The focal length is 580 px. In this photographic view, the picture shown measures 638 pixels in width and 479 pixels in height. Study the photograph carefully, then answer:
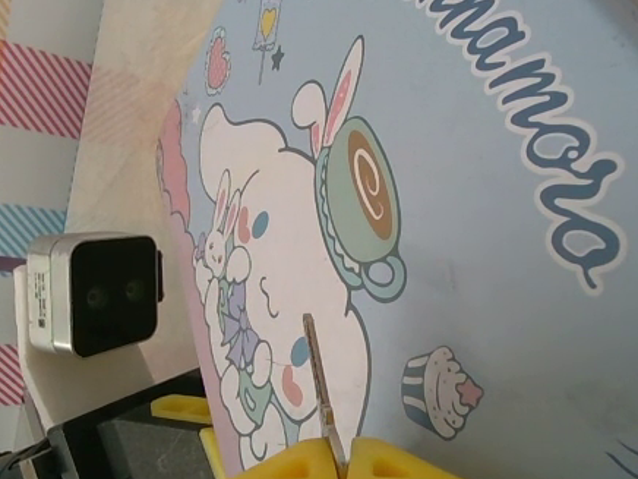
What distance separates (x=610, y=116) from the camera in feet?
0.253

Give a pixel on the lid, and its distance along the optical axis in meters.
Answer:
(501,240), 0.088 meters

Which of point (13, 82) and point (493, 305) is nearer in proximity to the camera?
point (493, 305)

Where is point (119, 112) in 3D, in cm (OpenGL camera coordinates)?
(-17.6, 11.2, -51.3)

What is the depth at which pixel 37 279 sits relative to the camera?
195 mm

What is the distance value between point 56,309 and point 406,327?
138mm

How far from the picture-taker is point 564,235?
81 millimetres

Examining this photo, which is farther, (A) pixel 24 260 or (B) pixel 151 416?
(A) pixel 24 260

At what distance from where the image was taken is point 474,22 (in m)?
0.095

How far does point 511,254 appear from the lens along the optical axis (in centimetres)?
8.7

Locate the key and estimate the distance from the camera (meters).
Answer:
(319, 380), 0.114 meters

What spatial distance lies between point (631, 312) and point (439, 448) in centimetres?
4.0

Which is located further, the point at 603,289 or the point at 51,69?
the point at 51,69

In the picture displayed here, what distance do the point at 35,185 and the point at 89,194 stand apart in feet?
0.497

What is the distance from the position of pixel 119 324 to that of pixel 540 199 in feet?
0.560

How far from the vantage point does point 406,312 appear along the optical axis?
103 mm

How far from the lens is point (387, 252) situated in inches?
4.24

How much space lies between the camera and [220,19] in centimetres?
16.8

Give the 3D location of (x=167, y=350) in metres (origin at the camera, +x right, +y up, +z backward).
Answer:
(-0.097, -0.071, -0.368)
